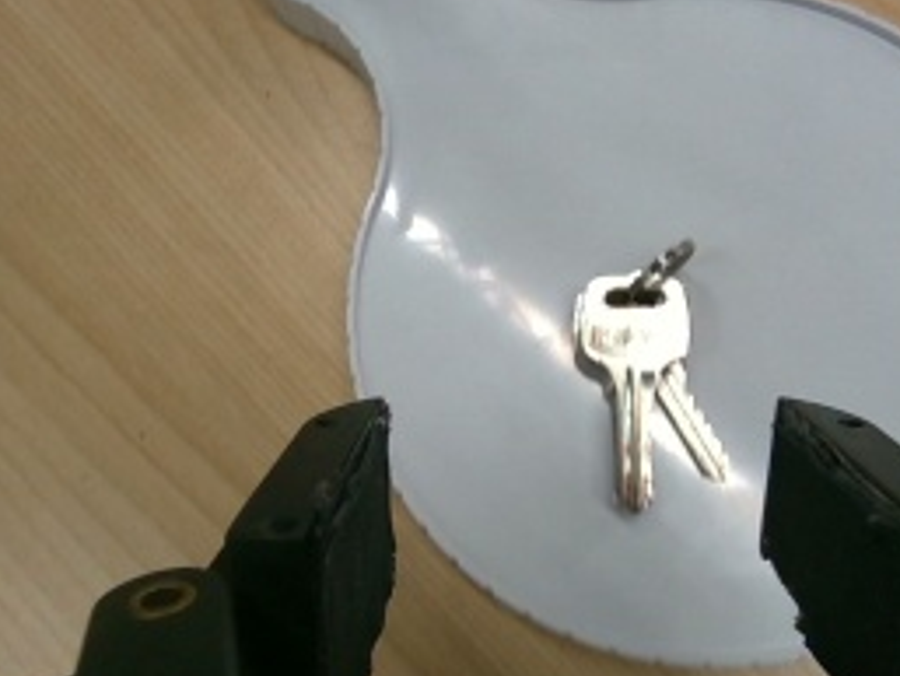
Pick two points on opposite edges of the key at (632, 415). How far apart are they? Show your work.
True span ~ 5.6 cm
Edges: (632, 274), (632, 509)
Span in the image = 509 - 274 = 235 px
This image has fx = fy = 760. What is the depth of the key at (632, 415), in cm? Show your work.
Depth = focal length * true span / span in the image = 760 * 5.6 / 235 = 18.1 cm
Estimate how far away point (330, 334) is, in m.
0.20
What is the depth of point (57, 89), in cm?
22.4
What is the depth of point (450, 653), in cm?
18.2
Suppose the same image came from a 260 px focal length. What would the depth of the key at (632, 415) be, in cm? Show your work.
Depth = focal length * true span / span in the image = 260 * 5.6 / 235 = 6.2 cm
